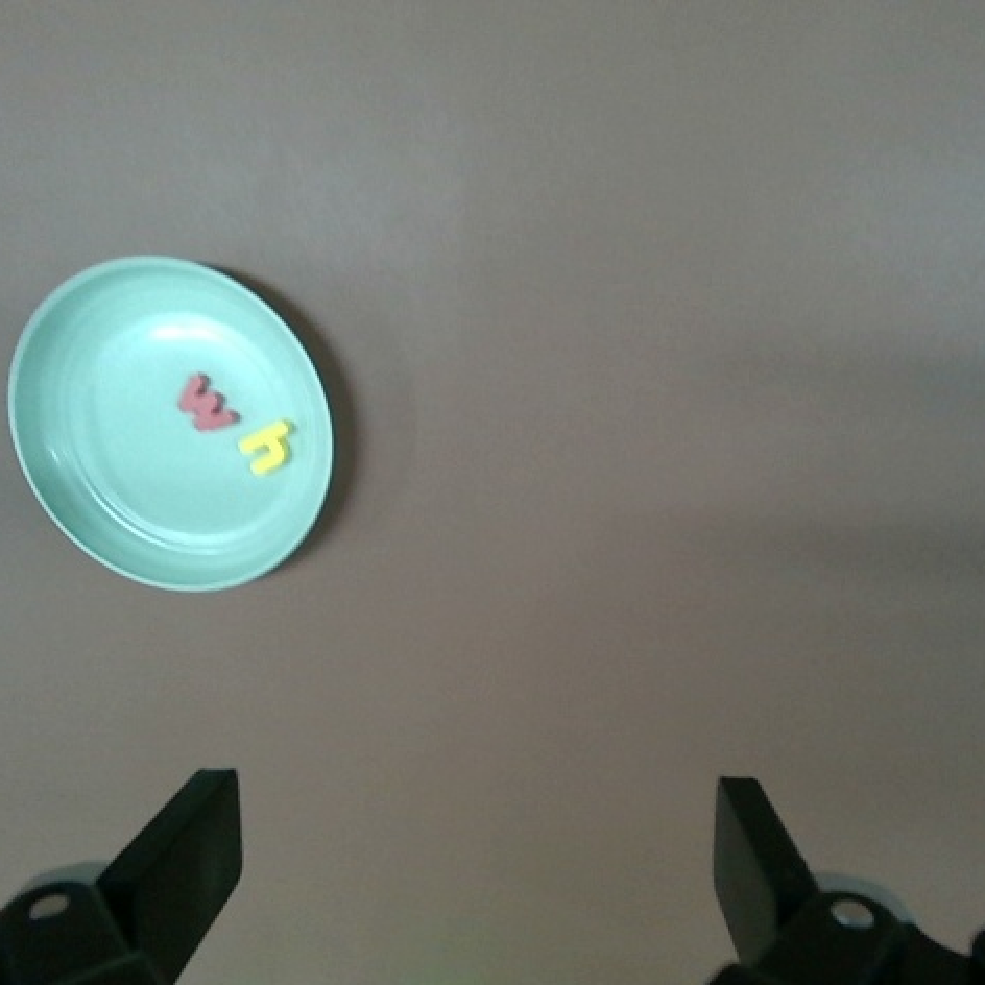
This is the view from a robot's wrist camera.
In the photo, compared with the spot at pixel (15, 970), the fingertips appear higher.
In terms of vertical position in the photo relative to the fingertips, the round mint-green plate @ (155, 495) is further up.
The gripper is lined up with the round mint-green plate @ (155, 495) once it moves 0.23 m left and 0.04 m up.
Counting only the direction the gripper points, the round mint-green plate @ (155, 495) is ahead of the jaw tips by 0.35 m.
